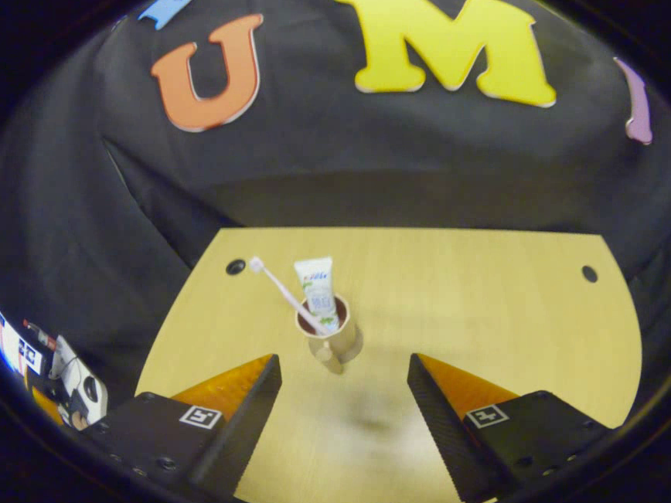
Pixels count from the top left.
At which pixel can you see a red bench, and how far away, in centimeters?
no red bench visible
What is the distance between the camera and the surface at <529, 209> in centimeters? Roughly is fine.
roughly 42 centimetres
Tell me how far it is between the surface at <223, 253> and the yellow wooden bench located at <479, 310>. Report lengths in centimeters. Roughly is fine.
roughly 64 centimetres
